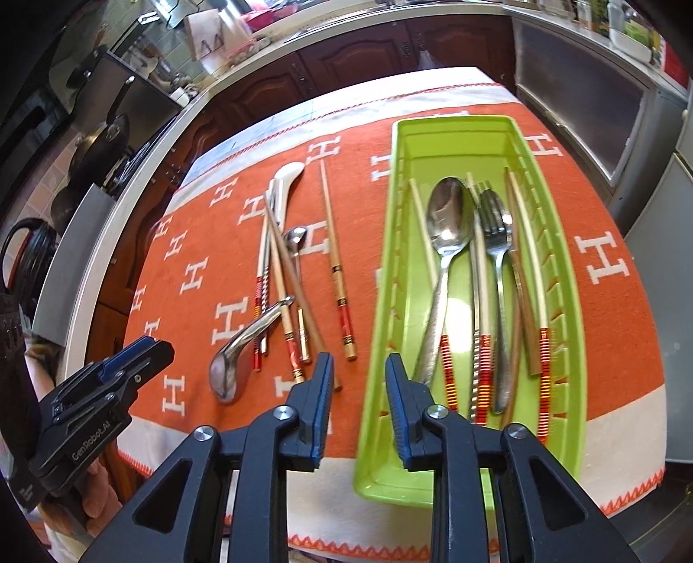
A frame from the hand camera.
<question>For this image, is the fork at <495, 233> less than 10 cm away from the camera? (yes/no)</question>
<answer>No</answer>
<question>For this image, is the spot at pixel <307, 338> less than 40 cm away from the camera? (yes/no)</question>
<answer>Yes</answer>
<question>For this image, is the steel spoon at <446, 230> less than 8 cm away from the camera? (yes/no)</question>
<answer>No</answer>
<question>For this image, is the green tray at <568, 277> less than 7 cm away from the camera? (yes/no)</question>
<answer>No</answer>
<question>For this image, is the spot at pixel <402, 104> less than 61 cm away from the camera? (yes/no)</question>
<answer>Yes</answer>
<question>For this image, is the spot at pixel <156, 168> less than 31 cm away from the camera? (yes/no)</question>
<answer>No</answer>
